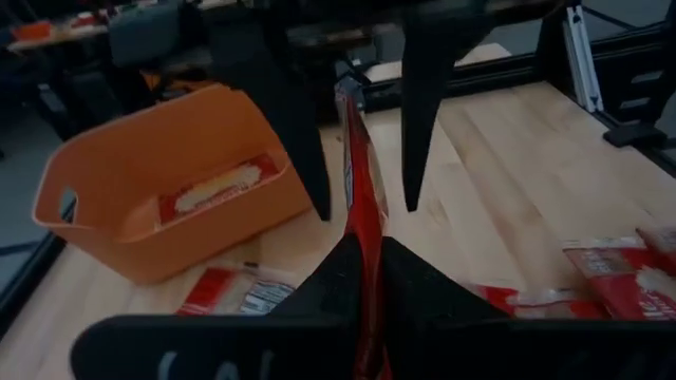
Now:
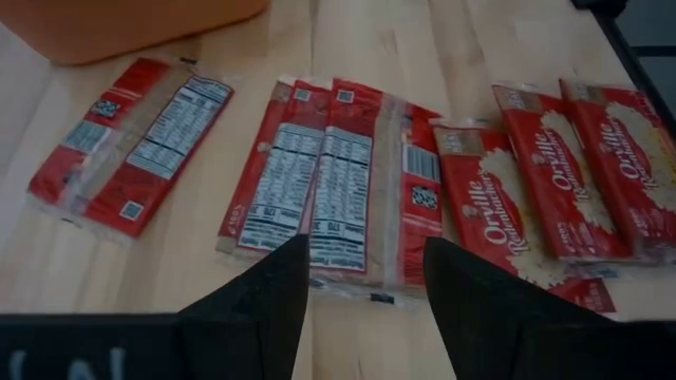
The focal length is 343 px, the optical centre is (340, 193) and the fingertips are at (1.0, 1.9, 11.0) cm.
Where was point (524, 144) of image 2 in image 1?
[628, 316]
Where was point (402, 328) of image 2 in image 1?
out of view
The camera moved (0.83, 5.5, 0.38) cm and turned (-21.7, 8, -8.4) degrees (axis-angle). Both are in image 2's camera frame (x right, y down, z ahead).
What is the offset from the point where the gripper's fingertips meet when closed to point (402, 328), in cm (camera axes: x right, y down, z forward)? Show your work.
Same point in image 1: out of view, so can't triangulate
Estimated depth ≈ 24.0 cm
Right of the camera = (x − centre x) × depth / focal length = (402 − 340) × 24.0 / 343 = 4.3 cm
Down from the camera = (y − centre y) × depth / focal length = (328 − 193) × 24.0 / 343 = 9.4 cm
From the fingertips = (right, down, depth) − fingertips = (4.3, 9.4, 24.0) − (1.0, 1.9, 11.0) = (3.3, 7.5, 13.0) cm
If I closed now, would that point be between the fingertips? no
